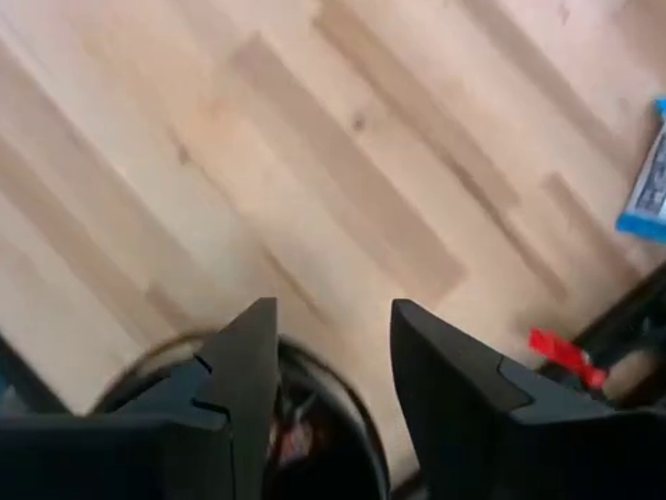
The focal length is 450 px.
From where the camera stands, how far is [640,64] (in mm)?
306

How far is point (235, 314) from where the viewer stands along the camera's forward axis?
310 millimetres

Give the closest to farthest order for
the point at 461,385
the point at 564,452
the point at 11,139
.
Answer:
the point at 564,452
the point at 461,385
the point at 11,139

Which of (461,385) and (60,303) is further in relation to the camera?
(60,303)

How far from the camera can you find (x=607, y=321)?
0.310 m

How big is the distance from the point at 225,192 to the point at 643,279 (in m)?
0.289

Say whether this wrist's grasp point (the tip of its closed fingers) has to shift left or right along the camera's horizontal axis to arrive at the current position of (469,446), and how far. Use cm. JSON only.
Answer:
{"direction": "right", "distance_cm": 1.8}

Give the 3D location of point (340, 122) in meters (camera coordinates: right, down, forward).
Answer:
(0.005, -0.085, 0.303)

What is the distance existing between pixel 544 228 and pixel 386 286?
11.3 centimetres

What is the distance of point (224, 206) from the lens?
30.4 cm

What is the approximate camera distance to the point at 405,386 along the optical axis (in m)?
0.097

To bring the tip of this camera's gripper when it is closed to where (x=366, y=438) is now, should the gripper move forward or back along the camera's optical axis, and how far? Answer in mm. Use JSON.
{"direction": "forward", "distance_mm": 94}

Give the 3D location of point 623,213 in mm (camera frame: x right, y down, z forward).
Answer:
(192, -24, 309)

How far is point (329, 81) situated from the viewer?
0.301m

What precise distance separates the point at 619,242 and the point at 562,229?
0.129 ft

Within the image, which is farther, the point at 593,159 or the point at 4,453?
the point at 593,159

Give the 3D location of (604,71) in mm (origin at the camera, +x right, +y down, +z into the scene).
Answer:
(178, -117, 306)

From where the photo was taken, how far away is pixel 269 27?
0.973 ft

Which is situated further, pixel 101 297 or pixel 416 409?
pixel 101 297

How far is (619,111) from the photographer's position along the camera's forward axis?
308 mm

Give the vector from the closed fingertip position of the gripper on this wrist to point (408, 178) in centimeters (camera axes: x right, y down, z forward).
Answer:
(4.7, -6.6, 19.7)

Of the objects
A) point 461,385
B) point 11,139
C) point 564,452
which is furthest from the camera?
point 11,139

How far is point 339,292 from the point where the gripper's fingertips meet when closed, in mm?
202

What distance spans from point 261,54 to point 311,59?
0.034 metres

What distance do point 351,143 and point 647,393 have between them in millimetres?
257

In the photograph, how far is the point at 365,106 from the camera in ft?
0.993

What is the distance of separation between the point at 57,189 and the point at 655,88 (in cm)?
40.8
